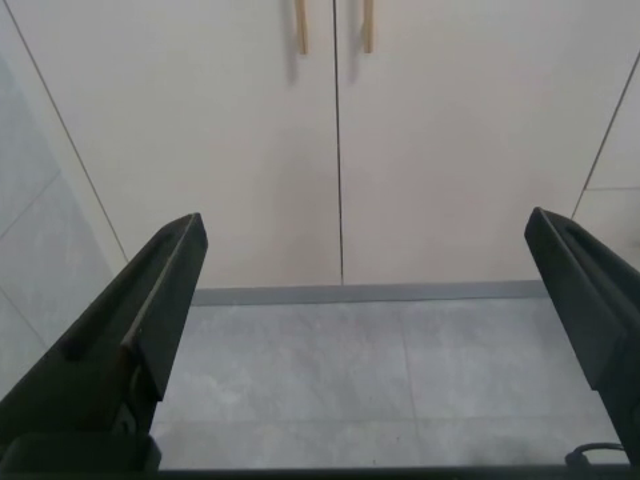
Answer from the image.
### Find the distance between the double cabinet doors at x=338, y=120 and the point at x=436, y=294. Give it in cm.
Around 51.5 cm, point to point.

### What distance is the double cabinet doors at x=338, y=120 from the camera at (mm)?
It's about 657 mm away.

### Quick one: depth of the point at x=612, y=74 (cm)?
I'd estimate 60.5 cm.

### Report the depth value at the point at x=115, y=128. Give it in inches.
That's 26.0 in.

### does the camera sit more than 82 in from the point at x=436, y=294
No.

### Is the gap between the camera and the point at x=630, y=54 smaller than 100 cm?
Yes.

